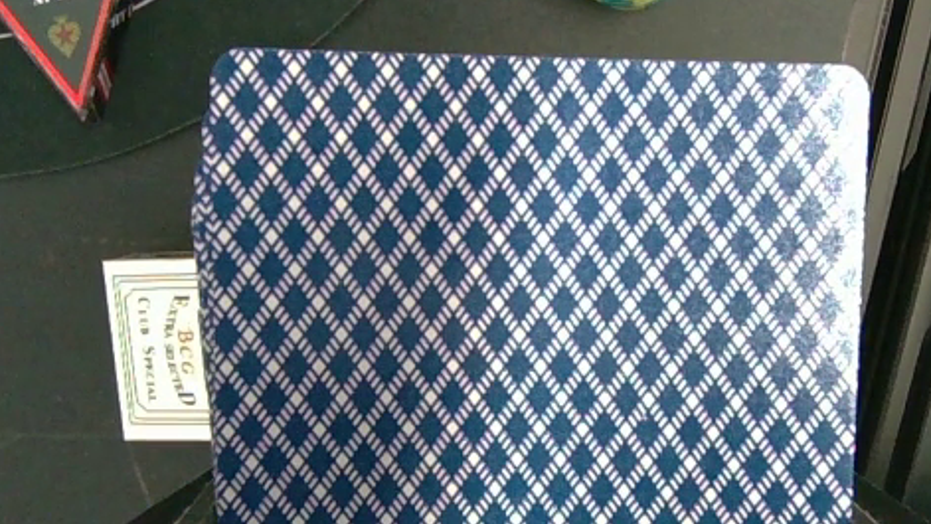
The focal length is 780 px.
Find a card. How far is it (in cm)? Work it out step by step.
Position in the image: (155, 301)
Endpoints: (148, 259), (165, 440)
Span in the image = √((165 - 148)² + (440 - 259)²) = 182 px
Actual span ≈ 6.4 cm
Depth = focal length · actual span / span in the image = 780 · 6.4 / 182 = 27.4 cm
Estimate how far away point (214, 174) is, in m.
0.08
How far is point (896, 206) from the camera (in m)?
0.27
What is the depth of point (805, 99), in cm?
7.6
